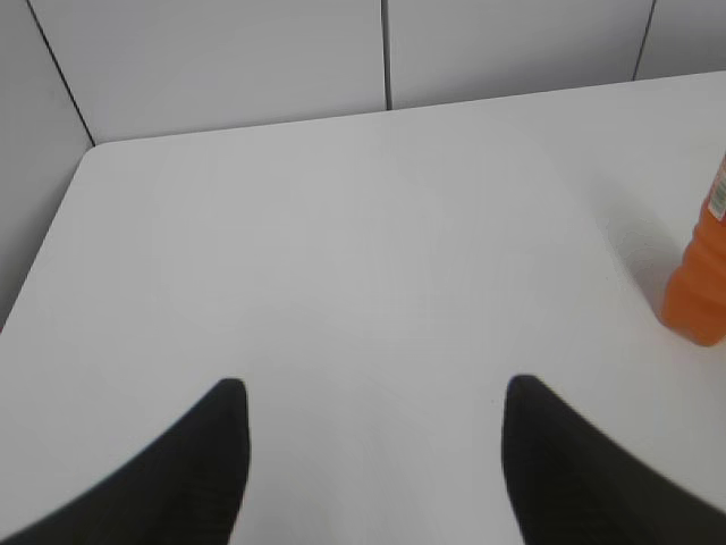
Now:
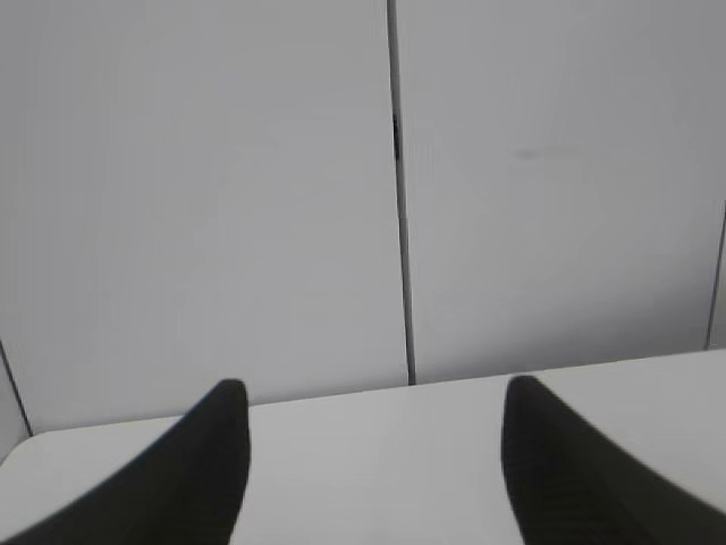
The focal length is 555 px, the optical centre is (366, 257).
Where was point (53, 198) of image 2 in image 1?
out of view
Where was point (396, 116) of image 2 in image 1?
out of view
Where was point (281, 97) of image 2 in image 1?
out of view
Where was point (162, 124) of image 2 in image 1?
out of view
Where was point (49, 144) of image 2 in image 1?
out of view
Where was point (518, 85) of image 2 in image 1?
out of view
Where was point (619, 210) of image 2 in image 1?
out of view
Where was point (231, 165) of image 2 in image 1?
out of view
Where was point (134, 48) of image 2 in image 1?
out of view
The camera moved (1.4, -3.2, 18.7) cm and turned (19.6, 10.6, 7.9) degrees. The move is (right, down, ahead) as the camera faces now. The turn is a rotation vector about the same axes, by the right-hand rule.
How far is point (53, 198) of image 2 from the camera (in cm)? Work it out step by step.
Same point in image 1: out of view, so can't triangulate
Depth ≈ 43.5 cm
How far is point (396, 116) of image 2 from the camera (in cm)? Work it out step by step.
Same point in image 1: out of view, so can't triangulate
Depth ≈ 44.2 cm
